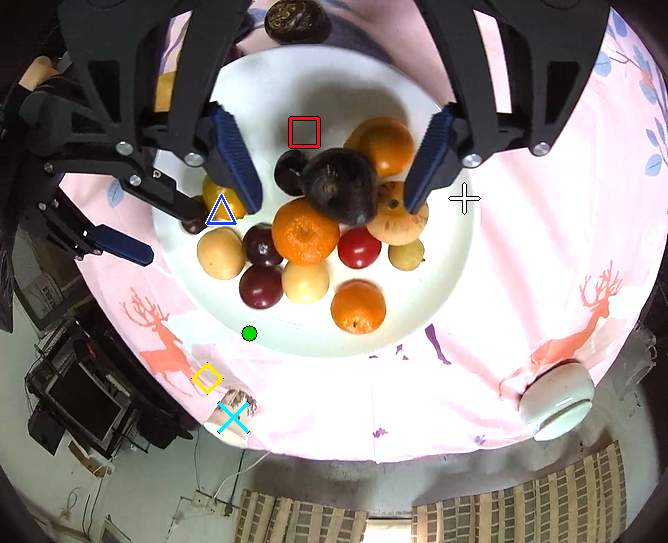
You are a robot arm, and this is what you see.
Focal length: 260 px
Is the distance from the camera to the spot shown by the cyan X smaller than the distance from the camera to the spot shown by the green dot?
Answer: No
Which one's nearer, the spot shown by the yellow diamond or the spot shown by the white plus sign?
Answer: The spot shown by the white plus sign
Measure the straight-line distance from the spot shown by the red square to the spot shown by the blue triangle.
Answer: 3.1 inches
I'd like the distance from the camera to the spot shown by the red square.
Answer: 6.2 inches
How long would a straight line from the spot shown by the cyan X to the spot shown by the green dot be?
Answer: 6.7 inches
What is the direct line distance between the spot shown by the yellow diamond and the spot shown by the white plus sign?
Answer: 16.2 inches
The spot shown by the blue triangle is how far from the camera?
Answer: 6.3 inches
